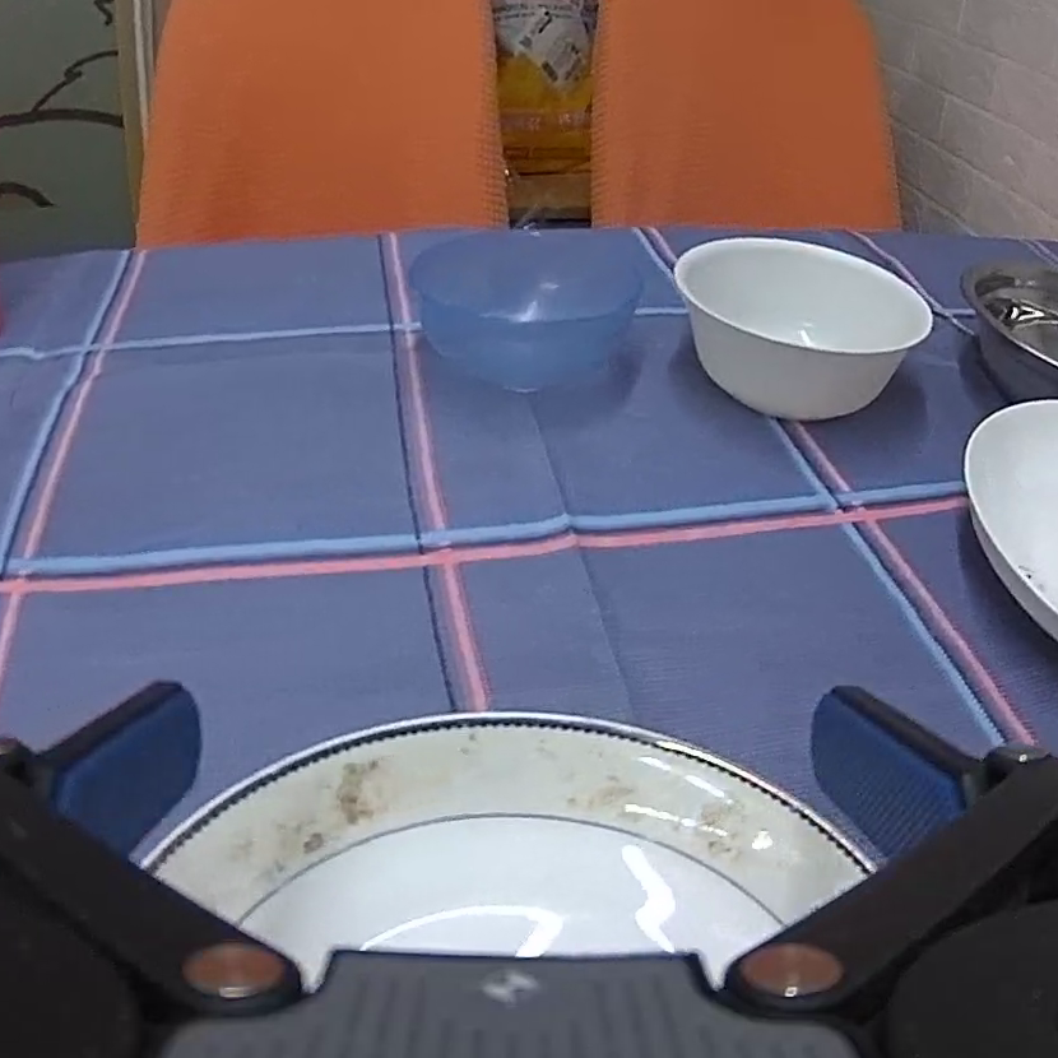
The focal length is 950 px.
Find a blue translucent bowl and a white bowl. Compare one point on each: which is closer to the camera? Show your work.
Blue translucent bowl: at (527, 325), depth ≈ 36.2 cm
White bowl: at (796, 307), depth ≈ 43.2 cm
Depths: 36.2 < 43.2
Answer: blue translucent bowl
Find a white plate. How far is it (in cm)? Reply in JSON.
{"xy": [463, 831], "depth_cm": 20.5}
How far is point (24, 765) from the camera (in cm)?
9.4
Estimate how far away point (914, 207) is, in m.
1.186
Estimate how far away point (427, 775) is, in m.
0.206
